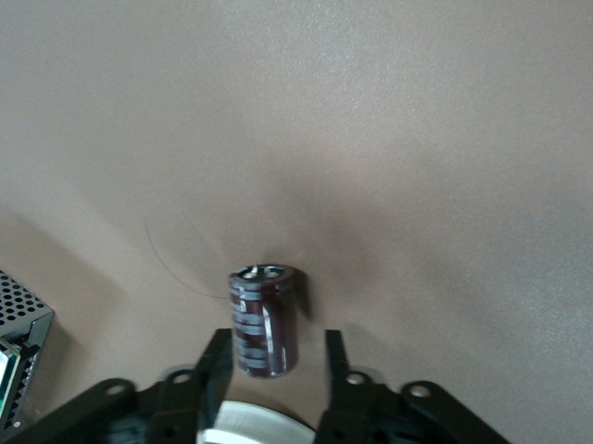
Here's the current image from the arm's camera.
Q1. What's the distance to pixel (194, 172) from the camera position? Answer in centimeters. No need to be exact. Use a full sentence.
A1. From the lens, pixel (194, 172) is about 17 cm away.

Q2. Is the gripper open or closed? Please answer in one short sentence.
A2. The gripper is open.

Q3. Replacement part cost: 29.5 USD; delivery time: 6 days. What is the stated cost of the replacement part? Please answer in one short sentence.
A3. The stated cost of the replacement part is 29.5 USD.

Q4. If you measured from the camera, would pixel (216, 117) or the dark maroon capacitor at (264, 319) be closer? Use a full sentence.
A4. Measured from the camera, the closer of pixel (216, 117) and the dark maroon capacitor at (264, 319) is the dark maroon capacitor at (264, 319).

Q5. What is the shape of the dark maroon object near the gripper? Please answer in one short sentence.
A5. The dark maroon object is cylindrical.

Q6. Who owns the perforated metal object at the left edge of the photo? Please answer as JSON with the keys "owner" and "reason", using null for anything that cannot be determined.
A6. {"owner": null, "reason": "The photo does not show who owns the object."}

